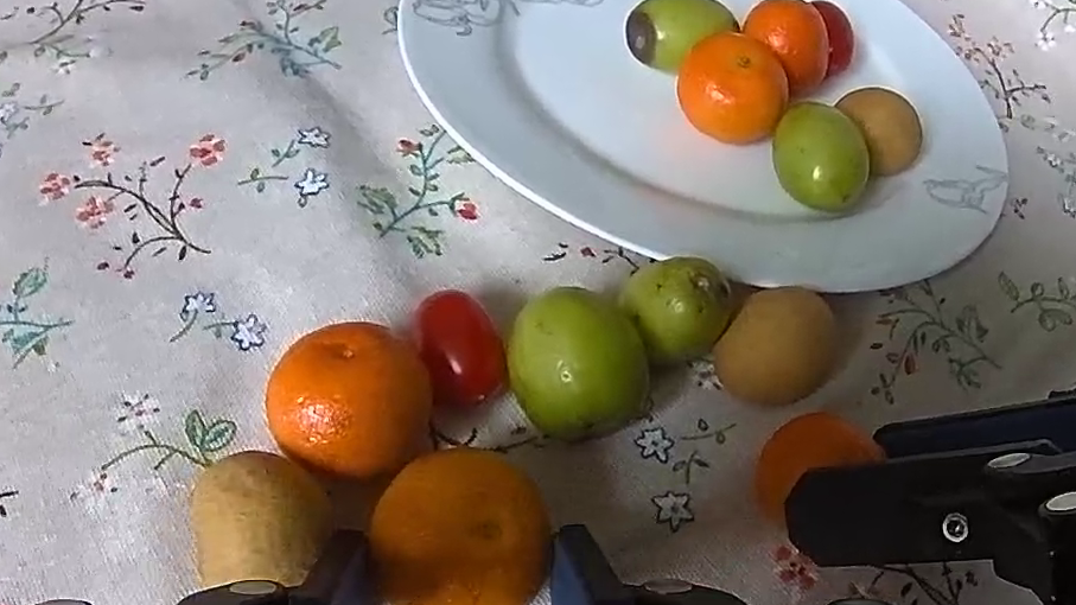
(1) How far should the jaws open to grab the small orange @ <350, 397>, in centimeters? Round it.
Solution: 3 centimeters
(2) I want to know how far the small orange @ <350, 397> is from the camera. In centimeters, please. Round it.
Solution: 17 centimeters
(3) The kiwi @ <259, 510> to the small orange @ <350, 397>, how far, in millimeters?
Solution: 28 millimeters
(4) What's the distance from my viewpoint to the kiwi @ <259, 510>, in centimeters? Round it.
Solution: 15 centimeters
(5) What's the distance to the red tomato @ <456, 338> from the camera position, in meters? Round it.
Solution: 0.19 meters
